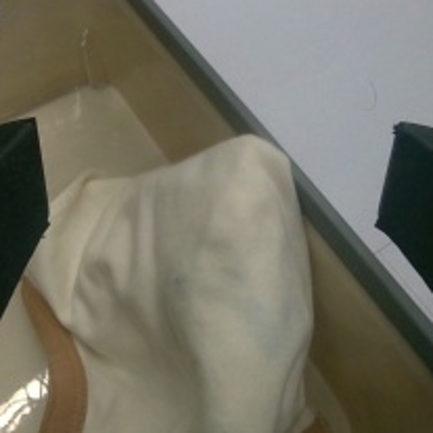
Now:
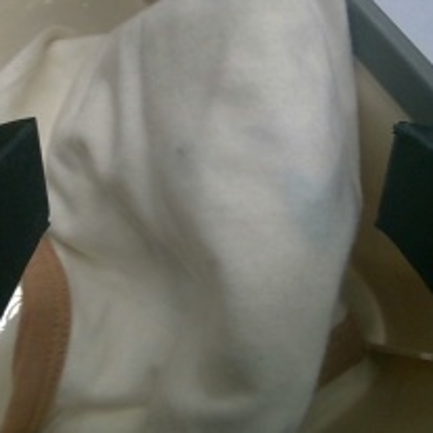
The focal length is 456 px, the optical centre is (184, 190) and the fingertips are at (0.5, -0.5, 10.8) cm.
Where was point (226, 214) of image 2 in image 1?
[206, 328]
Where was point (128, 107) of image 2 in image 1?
[143, 242]
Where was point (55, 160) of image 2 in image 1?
[84, 276]
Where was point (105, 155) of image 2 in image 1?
[124, 277]
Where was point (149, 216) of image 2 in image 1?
[153, 326]
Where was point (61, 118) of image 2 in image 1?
[91, 241]
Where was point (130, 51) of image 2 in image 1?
[148, 200]
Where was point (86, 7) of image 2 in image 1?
[118, 156]
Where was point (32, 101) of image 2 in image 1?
[69, 226]
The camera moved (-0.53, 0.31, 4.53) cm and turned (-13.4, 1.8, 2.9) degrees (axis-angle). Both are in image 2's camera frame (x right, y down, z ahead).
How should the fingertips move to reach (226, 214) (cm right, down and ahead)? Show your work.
Same point in image 1: (206, 328)
Lens distortion: small
Without the rotation = (206, 328) rotated by (13.4, -1.8, -2.9) degrees = (195, 216)
Shift in x = 195 - 226 = -31 px
Pixels from centre = 195 - 184 = 11 px
Depth = (focal length * move right - pixels from centre * move ahead) / shift = (456 * (-0.53) - 11 * 4.53) / (-31) = (-241.68 - 49.83) / (-31) = -291.51 / (-31) = 9.4 cm
Right of the camera = (x - centre x) * depth / focal length = (226 - 184) * 9.4 / 456 = 0.9 cm
Down from the camera = (y - centre y) * depth / focal length = (214 - 190) * 9.4 / 456 = 0.5 cm
From the fingertips = (right, down, depth) - fingertips = (0.9, 0.5, 9.4) - (0.5, -0.5, 10.8) = (0.4, 1.0, -1.4) cm
If I closed now, would that point be between the fingertips? yes
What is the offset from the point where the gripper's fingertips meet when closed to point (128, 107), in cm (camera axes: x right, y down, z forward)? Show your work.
Same point in image 1: (143, 242)
Lens distortion: small
Without the rotation = (143, 242) rotated by (13.4, -1.8, -2.9) degrees = (128, 137)
Shift in y = 137 - 107 = 30 px
Pixels from centre = 137 - 190 = -53 px
Depth = (focal length * move down - pixels from centre * move ahead) / shift = (456 * 0.31 - (-53) * 4.53) / 30 = (141.36 - (-240.09)) / 30 = 381.45 / 30 = 12.7 cm
Right of the camera = (x - centre x) * depth / focal length = (128 - 184) * 12.7 / 456 = -1.6 cm
Down from the camera = (y - centre y) * depth / focal length = (107 - 190) * 12.7 / 456 = -2.3 cm
From the fingertips = (right, down, depth) - fingertips = (-1.6, -2.3, 12.7) - (0.5, -0.5, 10.8) = (-2.1, -1.8, 1.9) cm
If I closed now, would that point be between the fingertips? no
